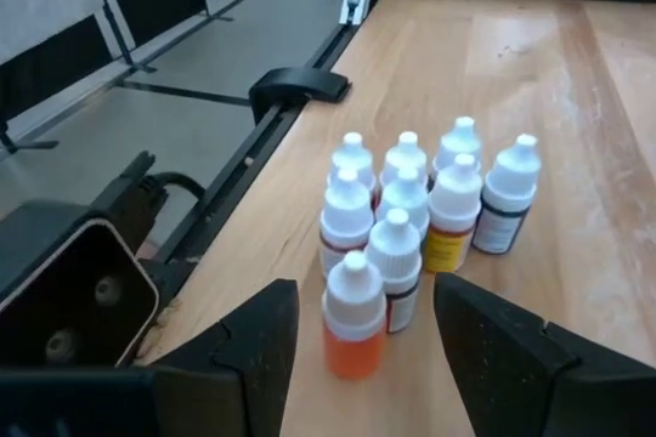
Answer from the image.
distance from camera to the white cap at pixel (354, 296)? I need it in centimeters.
9.8 centimetres
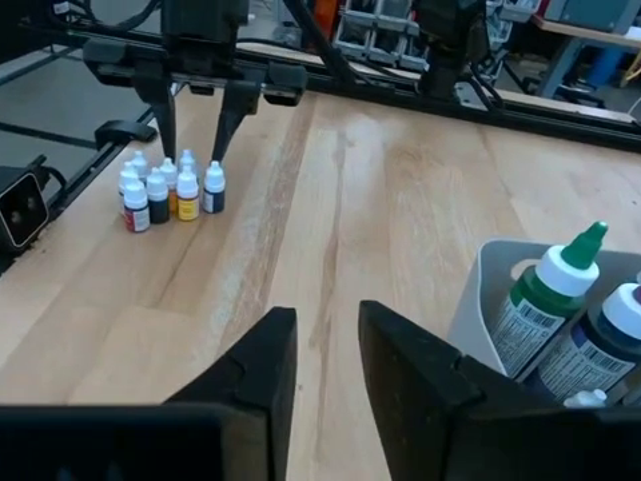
distance from camera to the white cap at pixel (568, 279)? I need it in centimeters.
22.7 centimetres
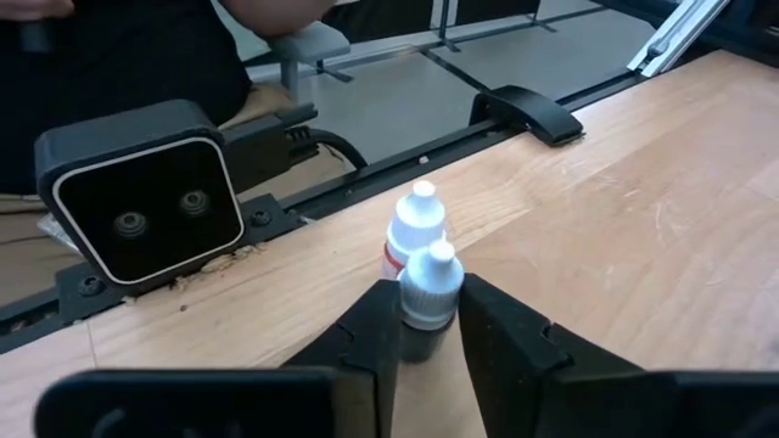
distance from camera to the white cap at pixel (431, 278)? I need it in centimeters.
9.7 centimetres
